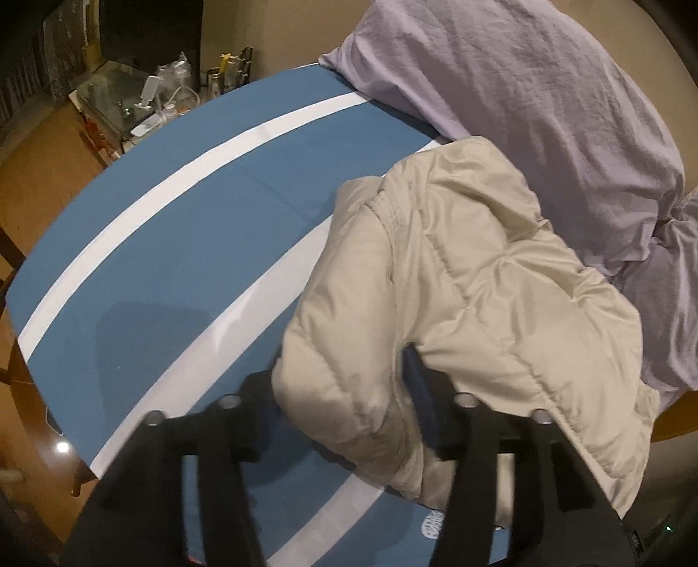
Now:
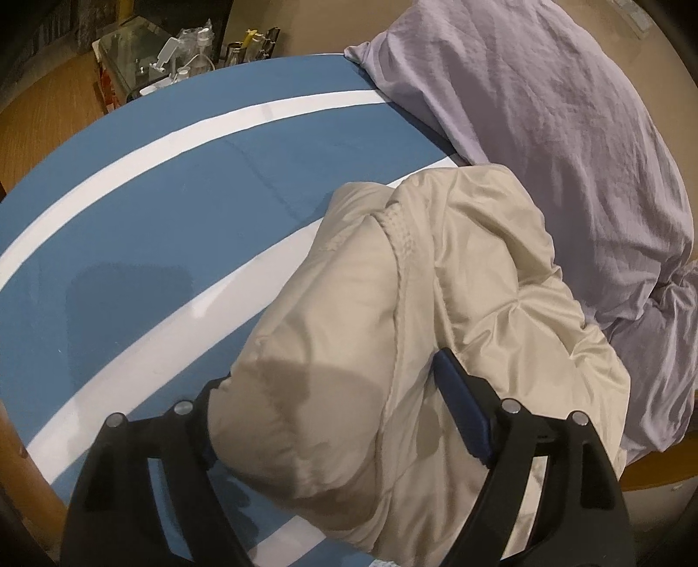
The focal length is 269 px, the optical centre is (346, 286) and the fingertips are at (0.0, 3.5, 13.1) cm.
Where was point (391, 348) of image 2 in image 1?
[393, 305]
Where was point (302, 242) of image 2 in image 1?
[318, 236]
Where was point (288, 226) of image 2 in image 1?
[300, 226]
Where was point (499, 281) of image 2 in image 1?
[486, 240]
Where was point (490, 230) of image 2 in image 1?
[472, 198]
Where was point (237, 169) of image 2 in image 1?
[249, 187]
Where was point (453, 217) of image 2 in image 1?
[437, 192]
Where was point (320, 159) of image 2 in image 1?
[319, 165]
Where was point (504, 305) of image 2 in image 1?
[494, 260]
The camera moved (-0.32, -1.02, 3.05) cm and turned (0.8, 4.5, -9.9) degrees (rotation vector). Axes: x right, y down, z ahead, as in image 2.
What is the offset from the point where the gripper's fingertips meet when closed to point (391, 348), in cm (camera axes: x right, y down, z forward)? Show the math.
Match in image 1: (393, 305)
Lens distortion: small
Without the rotation = (393, 305) rotated by (-0.8, -4.5, 9.9) degrees = (367, 314)
Parallax in y = 314 - 348 = -34 px
Pixels from centre = 314 - 286 = 28 px
Depth = (focal length · move down - pixels from centre · move ahead) / parallax = (269 · (-1.02) - 28 · 3.05) / (-34) = (-274.38 - 85.4) / (-34) = -359.78 / (-34) = 10.6 cm
Right of the camera = (x - centre x) · depth / focal length = (391 - 346) · 10.6 / 269 = 1.8 cm
Down from the camera = (y - centre y) · depth / focal length = (348 - 286) · 10.6 / 269 = 2.4 cm
From the fingertips = (right, down, depth) - fingertips = (1.8, 2.4, 10.6) - (0.0, 3.5, 13.1) = (1.8, -1.1, -2.5) cm
If I closed now, would that point be between the fingertips? maybe
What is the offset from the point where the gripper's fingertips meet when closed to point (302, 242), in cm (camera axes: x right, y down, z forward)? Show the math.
Match in image 1: (318, 236)
Lens distortion: small
Without the rotation = (318, 236) rotated by (-0.8, -4.5, 9.9) degrees = (305, 233)
Parallax in y = 233 - 242 = -9 px, too small to triangulate
Depth ≈ 16.9 cm
Right of the camera = (x - centre x) · depth / focal length = (302 - 346) · 16.9 / 269 = -2.8 cm
Down from the camera = (y - centre y) · depth / focal length = (242 - 286) · 16.9 / 269 = -2.8 cm
From the fingertips = (right, down, depth) - fingertips = (-2.8, -2.8, 16.9) - (0.0, 3.5, 13.1) = (-2.8, -6.3, 3.8) cm
If I closed now, would that point be between the fingertips? no
